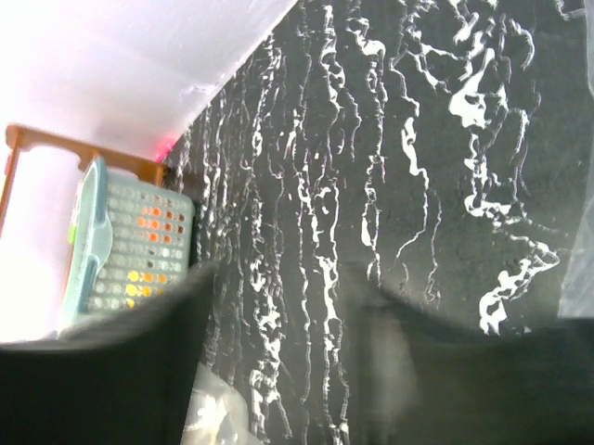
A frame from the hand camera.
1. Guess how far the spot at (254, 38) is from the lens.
58.1 centimetres
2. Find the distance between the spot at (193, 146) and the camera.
75.1 centimetres
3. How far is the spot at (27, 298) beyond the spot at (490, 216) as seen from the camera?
54.3 centimetres
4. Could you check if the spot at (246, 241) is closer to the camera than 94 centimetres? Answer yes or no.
Yes
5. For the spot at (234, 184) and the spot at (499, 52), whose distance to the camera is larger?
The spot at (234, 184)
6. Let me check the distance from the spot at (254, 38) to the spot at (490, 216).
49.1 centimetres
